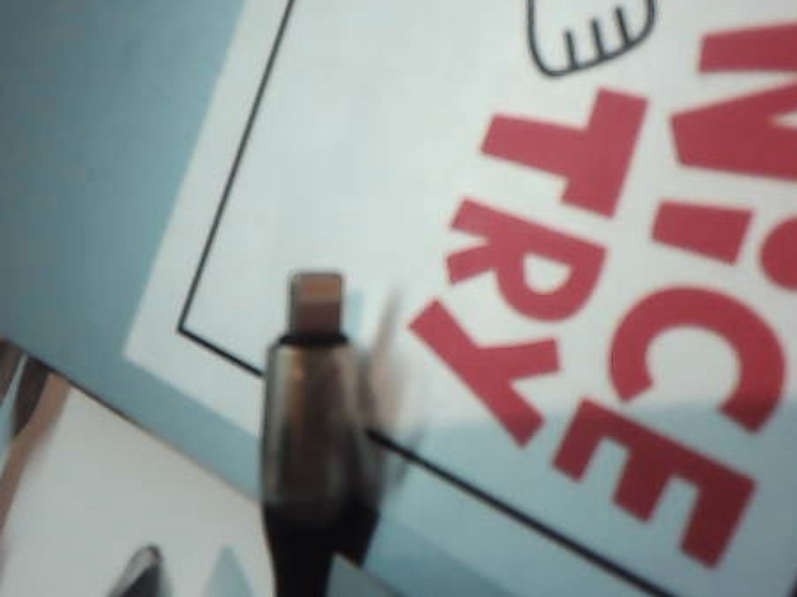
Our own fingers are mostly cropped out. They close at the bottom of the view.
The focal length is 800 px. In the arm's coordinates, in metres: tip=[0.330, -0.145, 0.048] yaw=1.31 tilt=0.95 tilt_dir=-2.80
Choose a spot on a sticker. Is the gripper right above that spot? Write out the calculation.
Sticker: at (622, 179)
Going straight down, the gripper lands at: (359, 576)
Gap right in the image ≈ 0.043 m
Gap up in the image ≈ 0.043 m
Image right, in the arm's axes = (cos(yaw), sin(yaw)) = (cos(1.31), sin(1.31)) = (0.258, 0.966)
Image up, in the arm's axes = (-sin(yaw), cos(yaw)) = (-0.966, 0.258)
Move = gap right × image right + gap up × image up = 0.043 × (0.258, 0.966) + 0.043 × (-0.966, 0.258) = (-0.030, 0.053) m
Target = tip + move = (0.330, -0.145) + (-0.030, 0.053) = (0.300, -0.092) m
Length of the move = √((-0.030)² + 0.053²) = 0.061 m
Lined up (within 0.02 m)? 0.061 ≥ 0.02, so no
